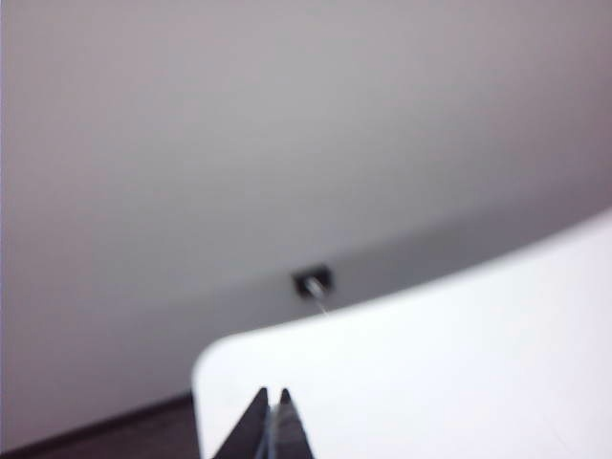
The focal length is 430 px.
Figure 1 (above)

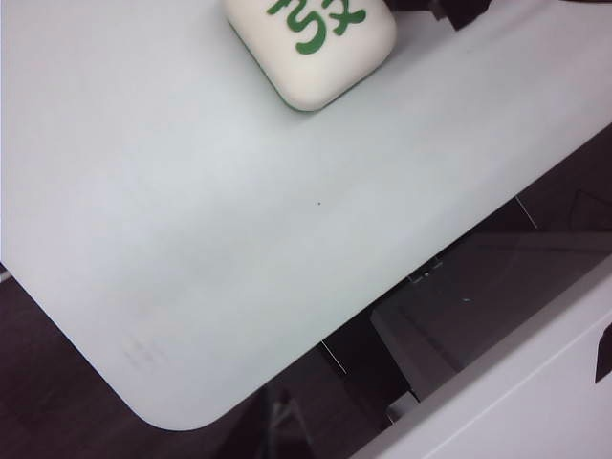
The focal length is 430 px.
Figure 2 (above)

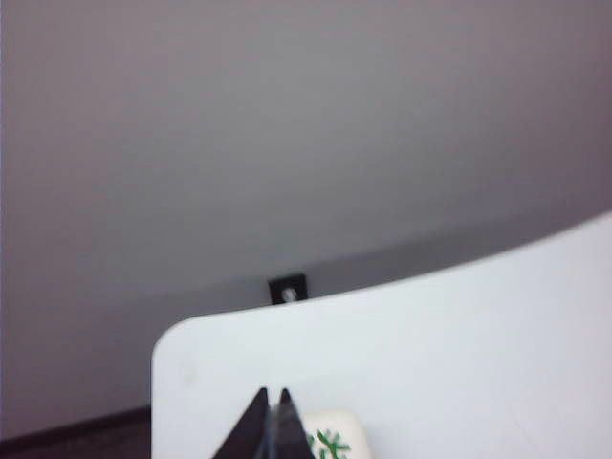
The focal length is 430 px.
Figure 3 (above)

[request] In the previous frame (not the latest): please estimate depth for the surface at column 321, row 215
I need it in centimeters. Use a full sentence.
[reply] The distance between the camera and the surface at column 321, row 215 comes out to 34.2 cm.
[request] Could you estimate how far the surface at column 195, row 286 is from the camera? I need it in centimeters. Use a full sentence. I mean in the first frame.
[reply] The distance from the camera to the surface at column 195, row 286 is 94.7 cm.
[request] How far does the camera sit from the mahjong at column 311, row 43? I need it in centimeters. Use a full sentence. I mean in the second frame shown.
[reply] The distance between the camera and the mahjong at column 311, row 43 comes out to 27.6 cm.
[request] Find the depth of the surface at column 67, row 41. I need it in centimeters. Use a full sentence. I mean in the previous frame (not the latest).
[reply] The distance from the camera to the surface at column 67, row 41 is 31.2 cm.
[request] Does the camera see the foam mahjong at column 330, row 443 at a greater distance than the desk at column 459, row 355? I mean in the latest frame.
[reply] No.
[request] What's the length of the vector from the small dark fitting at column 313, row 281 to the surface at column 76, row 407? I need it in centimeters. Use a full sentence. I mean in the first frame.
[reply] The segment joining the small dark fitting at column 313, row 281 and the surface at column 76, row 407 has a length of 70.3 cm.
